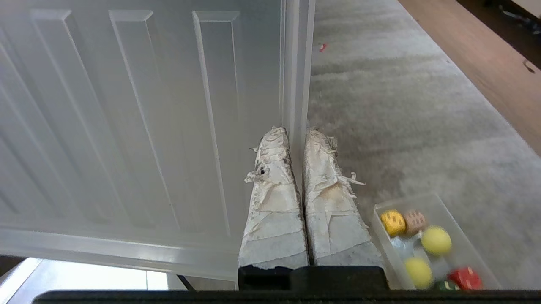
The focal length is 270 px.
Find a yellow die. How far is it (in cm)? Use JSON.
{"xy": [393, 222], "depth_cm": 66.7}
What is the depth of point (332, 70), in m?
1.12
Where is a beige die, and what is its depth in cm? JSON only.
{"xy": [415, 220], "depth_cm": 66.9}
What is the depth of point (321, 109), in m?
0.99
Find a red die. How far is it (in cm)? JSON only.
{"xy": [463, 278], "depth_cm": 58.9}
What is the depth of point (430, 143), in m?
0.88
